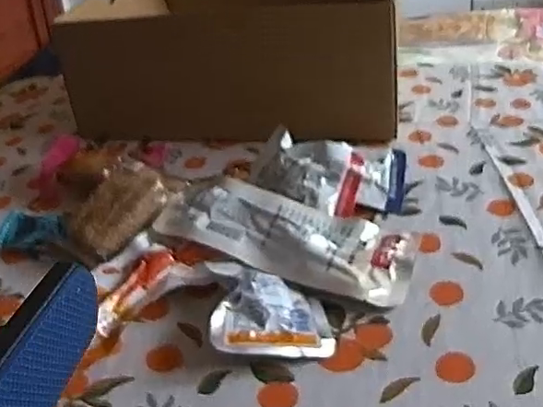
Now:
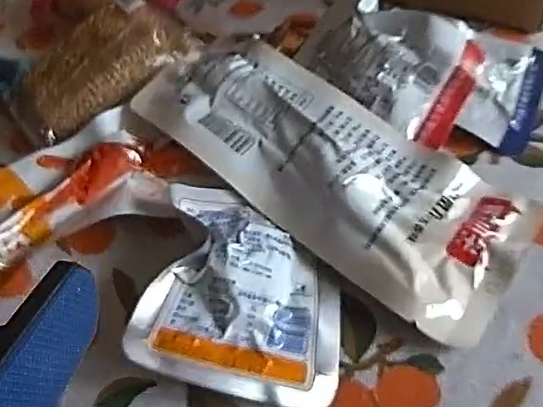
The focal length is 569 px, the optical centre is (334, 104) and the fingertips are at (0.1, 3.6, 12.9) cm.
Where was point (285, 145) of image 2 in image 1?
[262, 230]
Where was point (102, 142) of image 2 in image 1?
[143, 252]
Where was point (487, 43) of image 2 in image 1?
[363, 152]
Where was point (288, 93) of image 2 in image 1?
[254, 202]
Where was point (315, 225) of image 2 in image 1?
[294, 267]
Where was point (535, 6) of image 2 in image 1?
[387, 124]
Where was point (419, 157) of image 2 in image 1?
[340, 223]
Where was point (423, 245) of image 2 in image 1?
[357, 264]
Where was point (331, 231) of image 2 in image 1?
[304, 268]
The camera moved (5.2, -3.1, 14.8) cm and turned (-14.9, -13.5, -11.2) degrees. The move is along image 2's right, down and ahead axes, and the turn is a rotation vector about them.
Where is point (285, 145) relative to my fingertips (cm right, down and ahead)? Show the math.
Same point in image 1: (262, 230)
Lens distortion: small
Without the rotation = (262, 230) rotated by (14.9, 13.5, 11.2) degrees = (388, 77)
Parallax in x = 388 - 285 = 103 px
Pixels from centre = 388 - 334 = 54 px
Depth = (focal length * move right - pixels from centre * move ahead) / parallax = (569 * 5.2 - 54 * 14.8) / 103 = (2958.8 - 799.2) / 103 = 2159.6 / 103 = 21.0 cm
Right of the camera = (x - centre x) * depth / focal length = (285 - 334) * 21.0 / 569 = -1.8 cm
Down from the camera = (y - centre y) * depth / focal length = (145 - 104) * 21.0 / 569 = 1.5 cm
From the fingertips = (right, down, depth) - fingertips = (-1.8, 1.5, 21.0) - (0.1, 3.6, 12.9) = (-1.9, -2.1, 8.1) cm
Between the fingers? no
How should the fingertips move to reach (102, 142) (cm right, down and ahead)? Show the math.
Same point in image 1: (143, 252)
Lens distortion: large, but it has little effect on this depth
Without the rotation = (143, 252) rotated by (14.9, 13.5, 11.2) degrees = (277, 73)
Parallax in x = 277 - 102 = 175 px
Pixels from centre = 277 - 334 = -57 px
Depth = (focal length * move right - pixels from centre * move ahead) / parallax = (569 * 5.2 - (-57) * 14.8) / 175 = (2958.8 - (-843.6)) / 175 = 3802.4 / 175 = 21.7 cm
Right of the camera: about -9.4 cm
Down from the camera: about 1.5 cm
From the fingertips = (right, down, depth) - fingertips = (-9.4, 1.5, 21.7) - (0.1, 3.6, 12.9) = (-9.5, -2.1, 8.8) cm
Between the fingers? no
